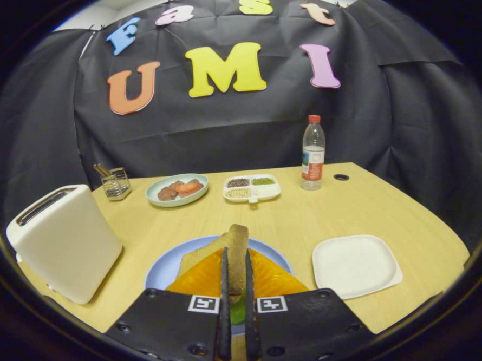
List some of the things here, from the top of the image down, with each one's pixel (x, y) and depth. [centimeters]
yellow letter: [242, 60], 63.9 cm
orange letter: [119, 103], 63.7 cm
plastic bottle: [313, 146], 43.5 cm
metal wire basket: [116, 186], 47.2 cm
white divided tray: [251, 193], 47.3 cm
white square plate: [353, 266], 19.5 cm
blue plate: [164, 271], 20.9 cm

